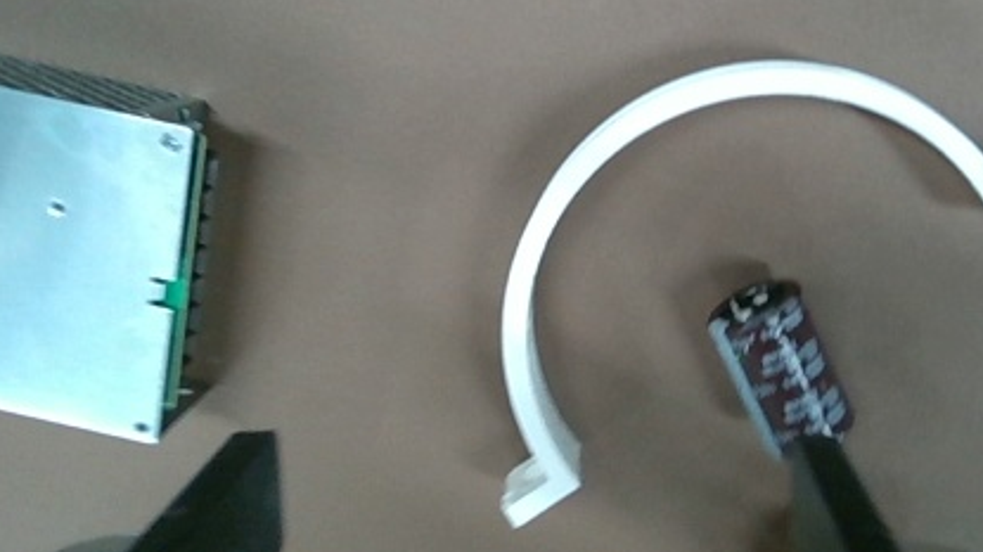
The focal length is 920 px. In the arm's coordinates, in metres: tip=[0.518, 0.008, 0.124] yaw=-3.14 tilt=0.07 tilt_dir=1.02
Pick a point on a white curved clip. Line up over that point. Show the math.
White curved clip: pixel (768, 81)
Where the gripper would land: (576, 277)
Offset right in the image: about 0.058 m
Offset up in the image: about 0.063 m
Image right, in the arm's axes = (cos(yaw), sin(yaw)) = (cos(-3.14), sin(-3.14)) = (-1.000, -0.002)
Image up, in the arm's axes = (-sin(yaw), cos(yaw)) = (0.002, -1.000)
Move = offset right * image right + offset up * image up = 0.058 * (-1.000, -0.002) + 0.063 * (0.002, -1.000) = (-0.058, -0.063) m
New position = tip + move = (0.518, 0.008) + (-0.058, -0.063) = (0.460, -0.055) m
Length of the move = sqrt((-0.058)^2 + (-0.063)^2) = 0.086 m
Lined up to begin with (within 0.02 m)? 0.086 >= 0.02, so no
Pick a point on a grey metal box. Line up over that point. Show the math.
Grey metal box: pixel (5, 240)
Where the gripper would land: (576, 277)
Offset right in the image: about -0.161 m
Offset up in the image: about 0.022 m
Image right, in the arm's axes = (cos(yaw), sin(yaw)) = (cos(-3.14), sin(-3.14)) = (-1.000, -0.002)
Image up, in the arm's axes = (-sin(yaw), cos(yaw)) = (0.002, -1.000)
Move = offset right * image right + offset up * image up = -0.161 * (-1.000, -0.002) + 0.022 * (0.002, -1.000) = (0.161, -0.022) m
New position = tip + move = (0.518, 0.008) + (0.161, -0.022) = (0.679, -0.014) m
Length of the move = sqrt(0.161^2 + (-0.022)^2) = 0.162 m
Lined up to begin with (within 0.02 m)? 0.162 >= 0.02, so no
